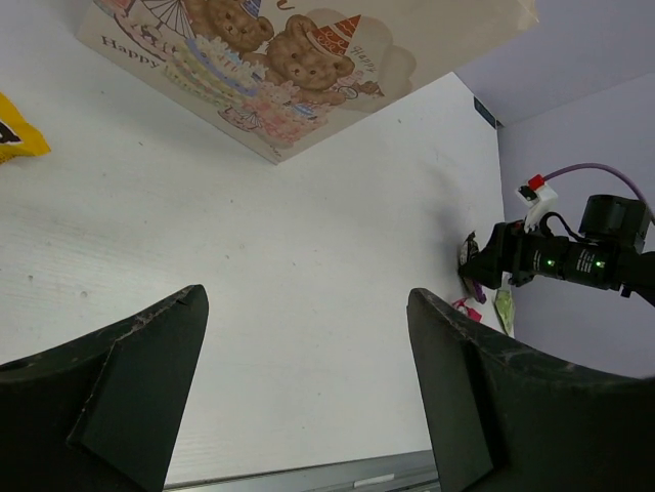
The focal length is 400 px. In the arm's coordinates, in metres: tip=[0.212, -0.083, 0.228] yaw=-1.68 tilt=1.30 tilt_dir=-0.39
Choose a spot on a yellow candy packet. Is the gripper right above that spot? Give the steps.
Yellow candy packet: at (22, 138)
Going straight down, the gripper lands at: (106, 331)
Error right in the image ≈ -0.077 m
Error up in the image ≈ 0.115 m
Image right, in the arm's axes = (cos(yaw), sin(yaw)) = (cos(-1.68), sin(-1.68)) = (-0.109, -0.994)
Image up, in the arm's axes = (-sin(yaw), cos(yaw)) = (0.994, -0.109)
Move = error right × image right + error up × image up = -0.077 × (-0.109, -0.994) + 0.115 × (0.994, -0.109) = (0.123, 0.064) m
Goal = tip + move = (0.212, -0.083) + (0.123, 0.064) = (0.335, -0.019) m
Distance to move = √(0.123² + 0.064²) = 0.139 m
Lined up (within 0.02 m)? 0.139 ≥ 0.02, so no
